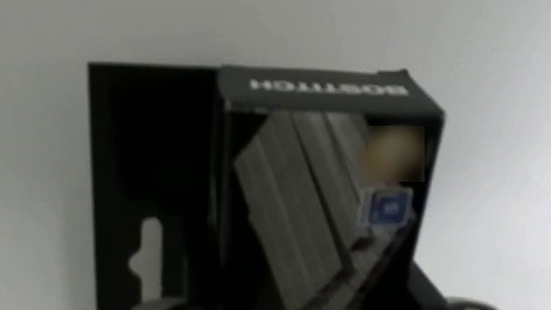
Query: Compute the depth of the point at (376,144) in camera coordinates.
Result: 132mm
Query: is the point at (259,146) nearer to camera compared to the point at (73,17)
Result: yes
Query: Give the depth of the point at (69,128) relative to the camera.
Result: 206mm
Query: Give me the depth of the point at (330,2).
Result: 201mm
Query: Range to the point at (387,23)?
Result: 202mm
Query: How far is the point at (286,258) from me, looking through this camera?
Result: 137mm
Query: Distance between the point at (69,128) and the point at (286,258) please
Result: 102mm
